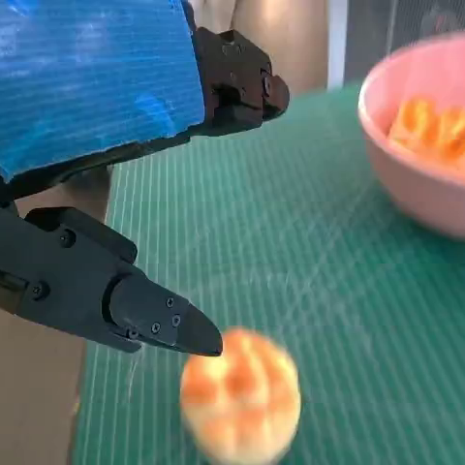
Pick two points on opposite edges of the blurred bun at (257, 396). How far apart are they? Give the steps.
Physical size ≈ 6.7 cm
Endpoints: (180, 396), (300, 396)
Size in pixels = 300 - 180 = 120 px
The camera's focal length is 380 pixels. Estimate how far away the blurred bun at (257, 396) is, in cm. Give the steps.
Distance from the camera = focal length * physical size / size in pixels = 380 * 6.7 / 120 = 21.2 cm
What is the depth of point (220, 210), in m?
0.380
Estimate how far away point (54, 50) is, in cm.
5.6
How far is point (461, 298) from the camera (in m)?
0.276
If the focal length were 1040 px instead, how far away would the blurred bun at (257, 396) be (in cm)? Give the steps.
Distance from the camera = focal length * physical size / size in pixels = 1040 * 6.7 / 120 = 58.1 cm
